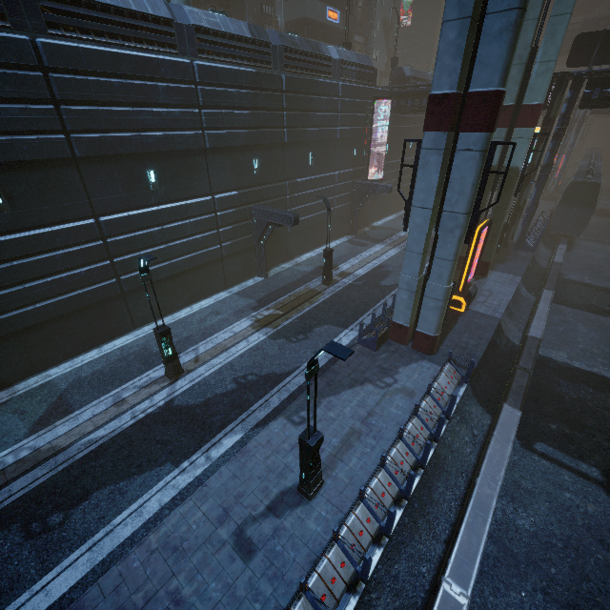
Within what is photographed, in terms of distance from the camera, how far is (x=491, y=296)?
19062mm

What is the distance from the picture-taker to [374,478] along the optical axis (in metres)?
8.65

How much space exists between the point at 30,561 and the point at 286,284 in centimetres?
1625

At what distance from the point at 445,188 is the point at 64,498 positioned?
16.1 m

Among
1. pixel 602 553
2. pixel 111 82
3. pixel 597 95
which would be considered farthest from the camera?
pixel 597 95

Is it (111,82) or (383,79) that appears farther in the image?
(383,79)

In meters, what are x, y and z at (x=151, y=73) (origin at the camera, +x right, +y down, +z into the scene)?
(-6.53, -9.81, 12.95)

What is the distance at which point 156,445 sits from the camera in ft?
34.2

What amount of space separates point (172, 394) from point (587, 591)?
1400 cm

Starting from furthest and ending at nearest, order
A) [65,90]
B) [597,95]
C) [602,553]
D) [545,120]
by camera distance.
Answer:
[545,120]
[597,95]
[65,90]
[602,553]

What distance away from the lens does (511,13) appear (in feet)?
27.0

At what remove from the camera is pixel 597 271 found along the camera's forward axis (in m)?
24.8

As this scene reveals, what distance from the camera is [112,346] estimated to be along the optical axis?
1508 centimetres

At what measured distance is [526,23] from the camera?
15359 millimetres

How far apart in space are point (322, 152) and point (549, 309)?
60.9 ft

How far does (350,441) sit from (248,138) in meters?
16.7

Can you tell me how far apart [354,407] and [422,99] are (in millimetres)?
26759

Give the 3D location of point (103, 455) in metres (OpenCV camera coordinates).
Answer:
(-6.69, 4.98, 10.12)

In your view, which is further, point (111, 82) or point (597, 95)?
point (597, 95)

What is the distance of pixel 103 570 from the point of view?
24.6 feet

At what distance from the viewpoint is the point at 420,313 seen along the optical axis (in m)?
13.6

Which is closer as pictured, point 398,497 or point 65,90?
point 398,497

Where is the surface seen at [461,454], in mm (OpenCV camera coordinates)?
(5643, 5368, 10977)
